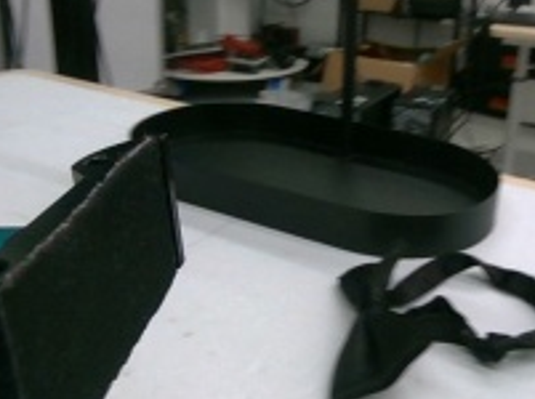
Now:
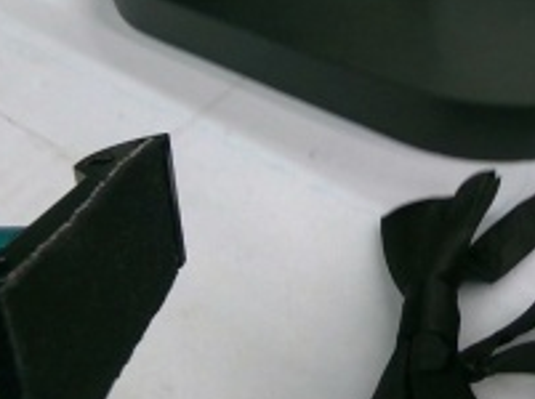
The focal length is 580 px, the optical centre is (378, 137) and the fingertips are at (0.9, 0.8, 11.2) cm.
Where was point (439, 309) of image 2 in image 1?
[378, 301]
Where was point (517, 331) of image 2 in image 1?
[423, 312]
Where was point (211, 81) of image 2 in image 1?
[213, 219]
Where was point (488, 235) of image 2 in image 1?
[399, 285]
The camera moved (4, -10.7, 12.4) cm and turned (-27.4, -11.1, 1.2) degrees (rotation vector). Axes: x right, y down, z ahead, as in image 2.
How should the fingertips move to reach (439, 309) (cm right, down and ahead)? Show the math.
Match in image 1: (378, 301)
Lens distortion: small
Corrected for the turn = (378, 301) rotated by (27.4, 11.1, -1.2) degrees = (493, 16)
Disparity in y = 16 − 309 = -293 px
Pixels from centre = 16 − 137 = -121 px
Depth = (focal length × move down − pixels from centre × move ahead) / disparity = (580 × (-10.7) − (-121) × 12.4) / (-293) = (-6206 − (-1500.4)) / (-293) = -4705.6 / (-293) = 16.1 cm
Right of the camera = (x − centre x) × depth / focal length = (439 − 378) × 16.1 / 580 = 1.7 cm
Down from the camera = (y − centre y) × depth / focal length = (309 − 137) × 16.1 / 580 = 4.8 cm
From the fingertips = (right, down, depth) − fingertips = (1.7, 4.8, 16.1) − (0.9, 0.8, 11.2) = (0.8, 4.0, 4.9) cm
If I closed now, would that point be between the fingertips? no
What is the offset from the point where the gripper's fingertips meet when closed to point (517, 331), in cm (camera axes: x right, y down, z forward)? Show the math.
Match in image 1: (423, 312)
Lens distortion: small
Corrected for the turn = (423, 312) rotated by (27.4, 11.1, -1.2) degrees = (539, 26)
Disparity in y = 26 − 331 = -305 px
Pixels from centre = 26 − 137 = -111 px
Depth = (focal length × move down − pixels from centre × move ahead) / disparity = (580 × (-10.7) − (-111) × 12.4) / (-305) = (-6206 − (-1376.4)) / (-305) = -4829.6 / (-305) = 15.8 cm
Right of the camera = (x − centre x) × depth / focal length = (517 − 378) × 15.8 / 580 = 3.8 cm
Down from the camera = (y − centre y) × depth / focal length = (331 − 137) × 15.8 / 580 = 5.3 cm
From the fingertips = (right, down, depth) − fingertips = (3.8, 5.3, 15.8) − (0.9, 0.8, 11.2) = (2.9, 4.5, 4.6) cm
If I closed now, would that point be between the fingertips? no
